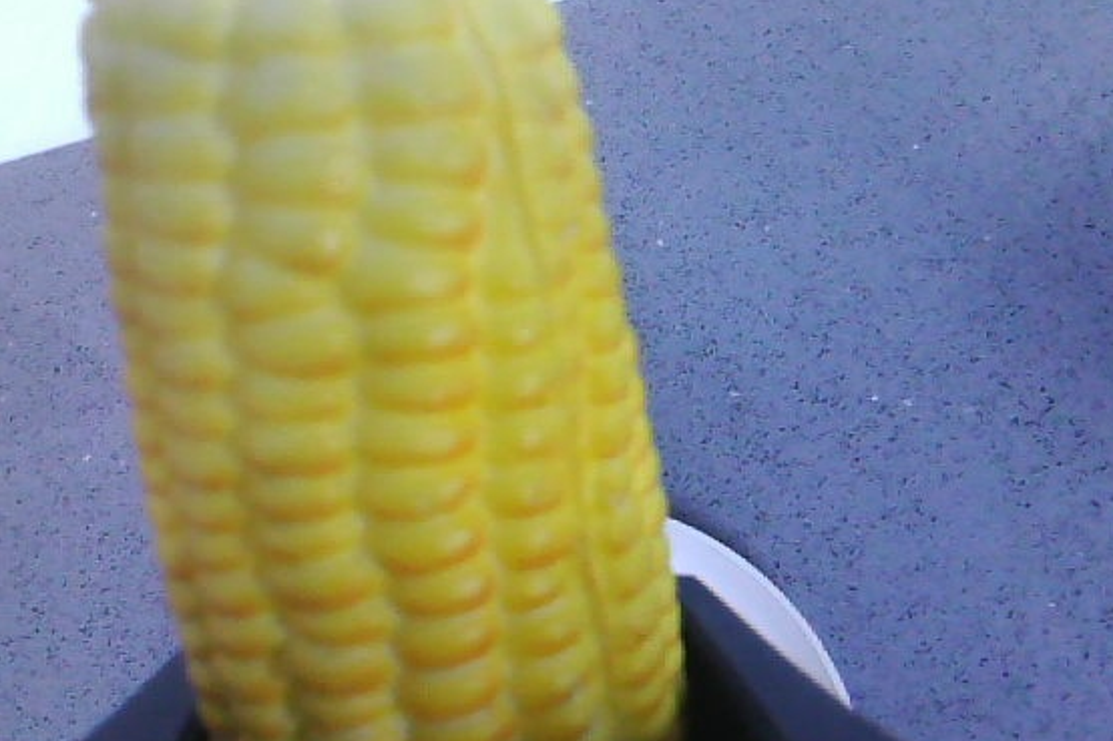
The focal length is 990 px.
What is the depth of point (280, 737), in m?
0.085
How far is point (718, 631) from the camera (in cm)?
9.7
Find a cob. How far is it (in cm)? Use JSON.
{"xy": [396, 446], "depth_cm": 7.8}
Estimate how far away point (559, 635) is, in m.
0.085
